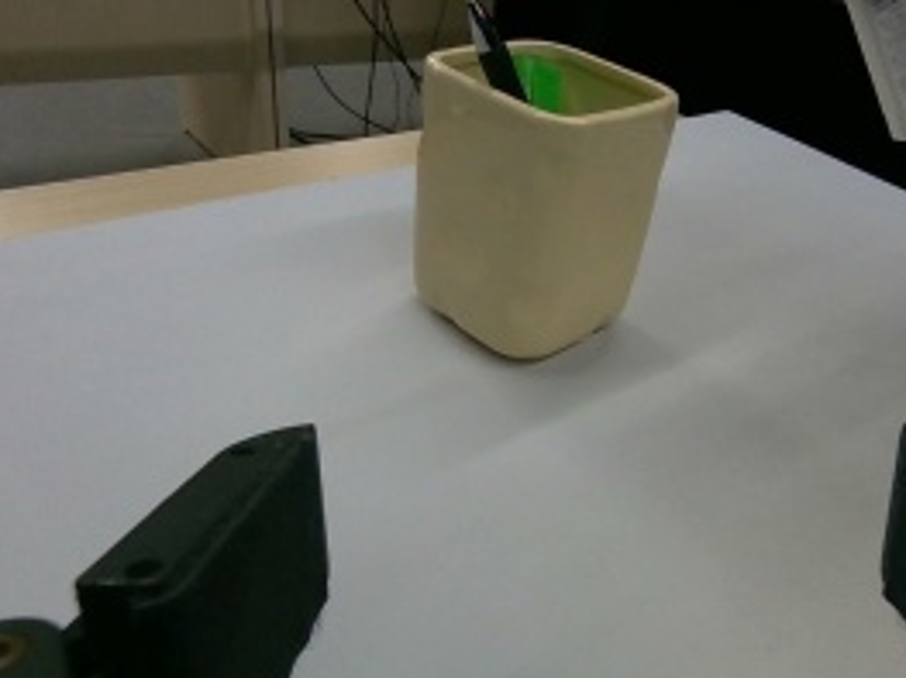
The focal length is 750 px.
* **the cream square cup at [542, 197] est. width:** 3.9 inches.
* **3D distance between the cream square cup at [542, 197] and the white marker at [900, 63]:** 5.6 inches.
* **range to the white marker at [900, 63]:** 10.8 inches.
